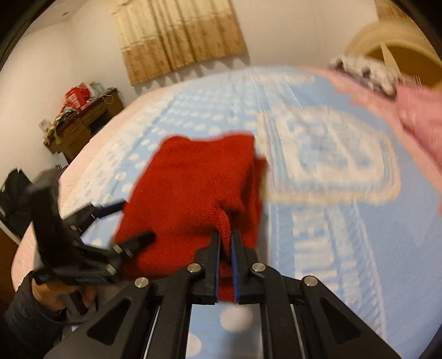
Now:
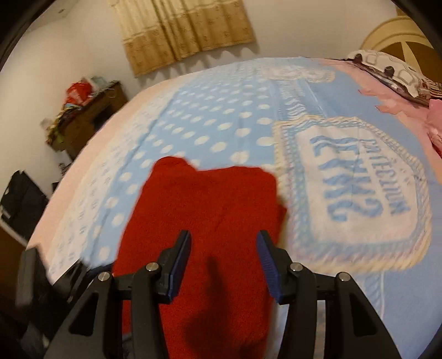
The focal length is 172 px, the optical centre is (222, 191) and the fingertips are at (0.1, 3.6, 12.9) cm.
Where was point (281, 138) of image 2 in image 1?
[263, 122]
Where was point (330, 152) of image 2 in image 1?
[302, 129]
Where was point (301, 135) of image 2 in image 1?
[279, 119]
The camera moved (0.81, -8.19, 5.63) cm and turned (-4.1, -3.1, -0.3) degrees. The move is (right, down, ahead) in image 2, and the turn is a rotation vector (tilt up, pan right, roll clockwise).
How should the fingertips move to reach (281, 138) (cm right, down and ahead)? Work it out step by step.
In image 1: (263, 122)
Lens distortion: too large to triangulate
Depth ≈ 26.3 cm
Right of the camera ≈ 9.8 cm
Down from the camera ≈ -8.7 cm
From the fingertips = (right, down, depth) − fingertips = (9.8, -8.7, 26.3) − (0.1, 3.6, 12.9) = (9.7, -12.3, 13.4) cm
If I closed now, would that point be between the fingertips? no
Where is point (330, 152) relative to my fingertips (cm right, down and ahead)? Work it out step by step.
In image 1: (302, 129)
Lens distortion: too large to triangulate
Depth ≈ 21.9 cm
Right of the camera ≈ 16.5 cm
Down from the camera ≈ -6.0 cm
From the fingertips = (right, down, depth) − fingertips = (16.5, -6.0, 21.9) − (0.1, 3.6, 12.9) = (16.4, -9.6, 9.0) cm
If I closed now, would that point be between the fingertips? no
